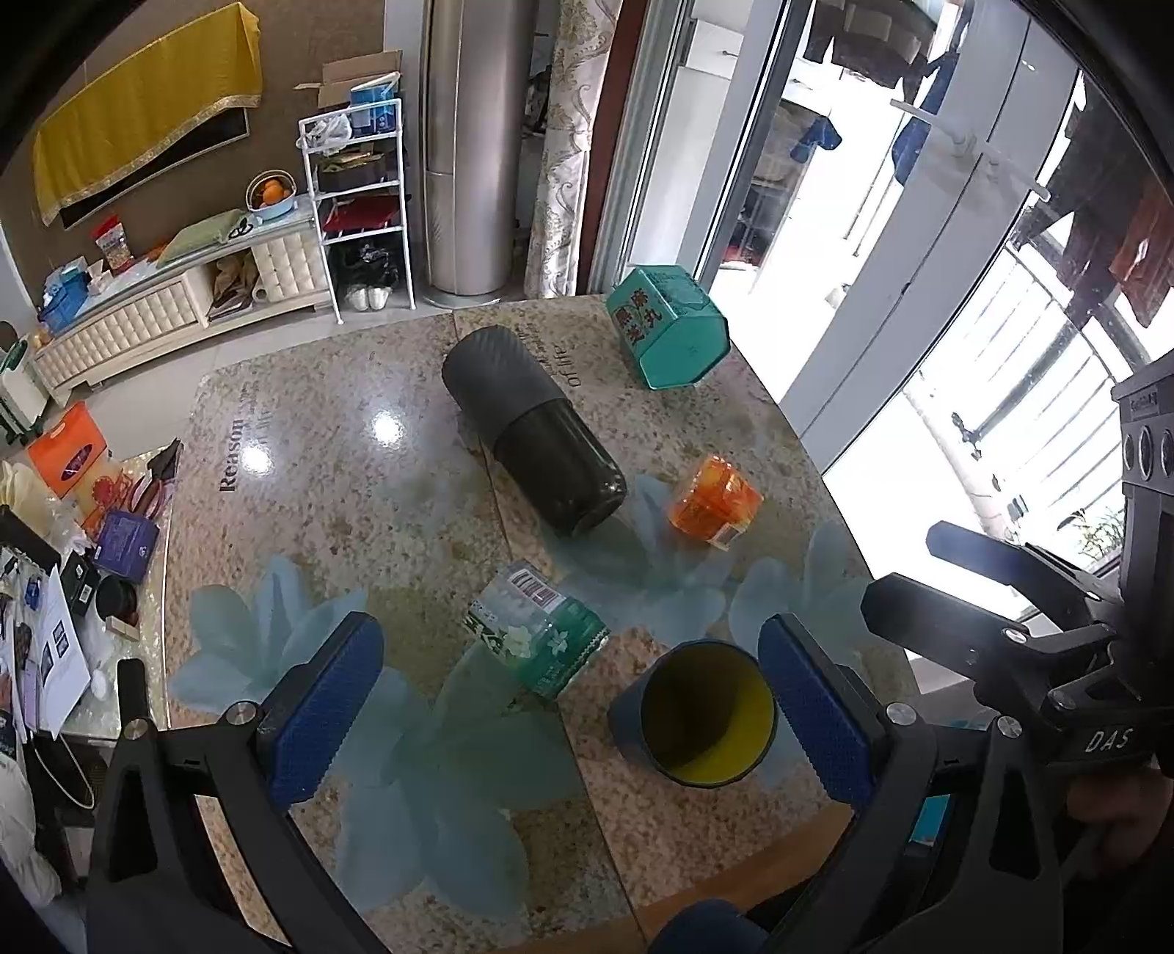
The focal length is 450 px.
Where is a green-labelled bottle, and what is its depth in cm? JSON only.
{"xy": [539, 631], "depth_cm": 25.1}
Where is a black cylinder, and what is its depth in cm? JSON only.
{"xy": [536, 433], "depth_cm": 31.8}
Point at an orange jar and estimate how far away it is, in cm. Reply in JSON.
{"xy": [715, 503], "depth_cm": 32.0}
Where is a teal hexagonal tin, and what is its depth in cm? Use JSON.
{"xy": [668, 326], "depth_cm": 37.7}
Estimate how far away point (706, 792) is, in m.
0.262
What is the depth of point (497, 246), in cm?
149.1
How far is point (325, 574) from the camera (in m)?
0.307
